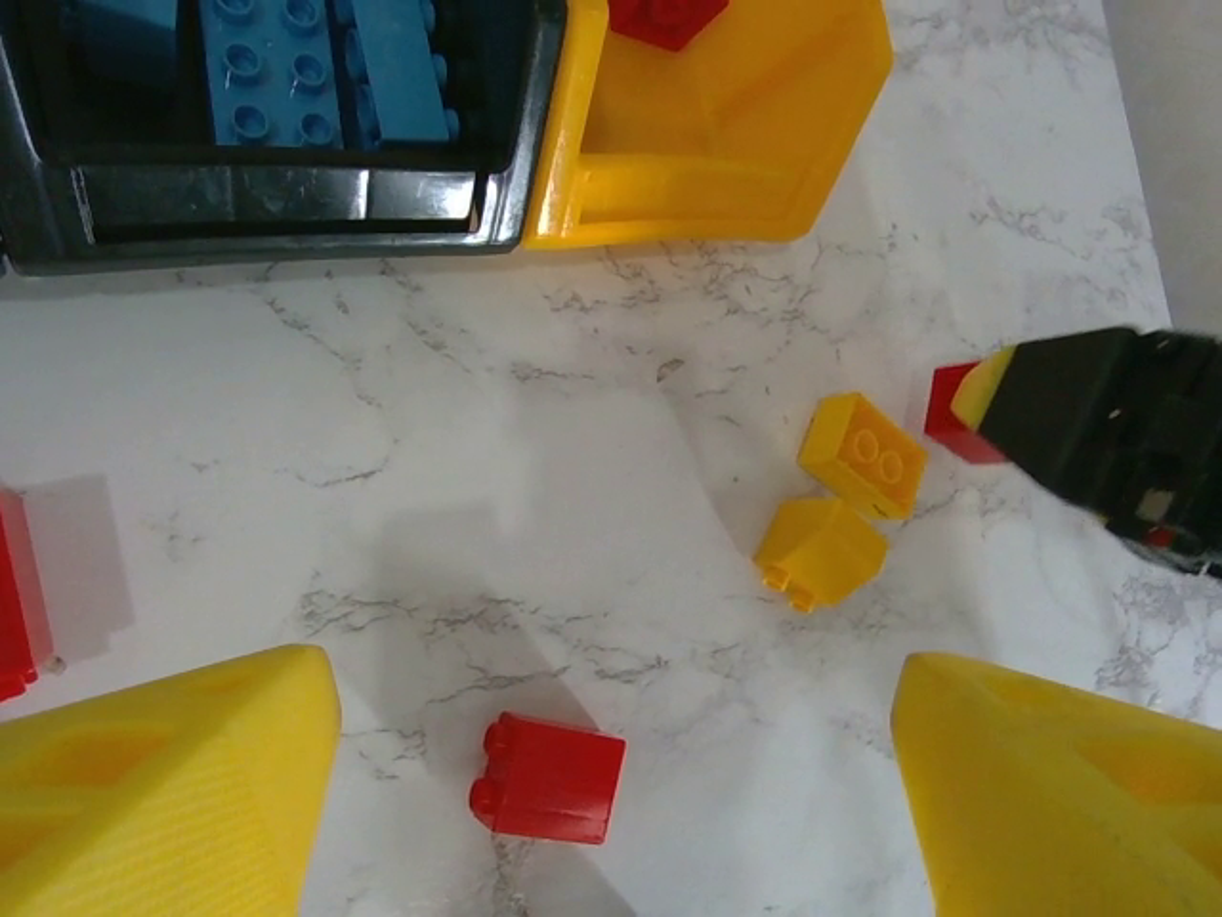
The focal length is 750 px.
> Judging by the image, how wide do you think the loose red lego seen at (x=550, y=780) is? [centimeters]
about 4.2 cm
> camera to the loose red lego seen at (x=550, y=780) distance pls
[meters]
about 0.221 m
